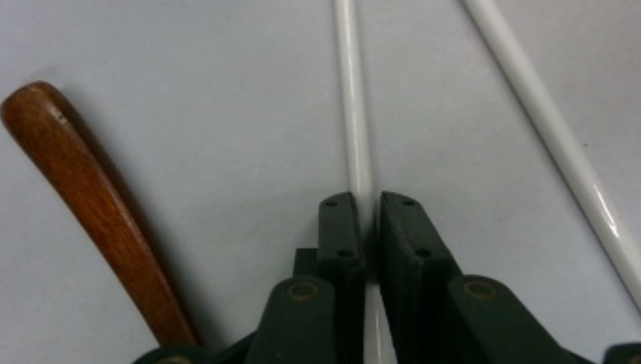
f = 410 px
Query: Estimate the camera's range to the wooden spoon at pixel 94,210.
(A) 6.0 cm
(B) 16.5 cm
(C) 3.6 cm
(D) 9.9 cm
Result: D
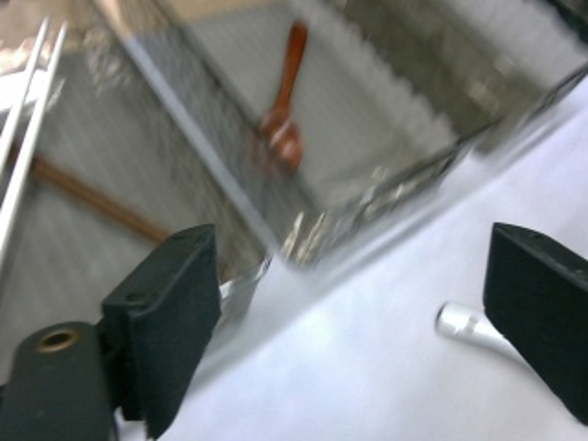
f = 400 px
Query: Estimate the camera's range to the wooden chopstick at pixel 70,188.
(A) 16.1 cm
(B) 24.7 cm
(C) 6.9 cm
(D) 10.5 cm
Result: B
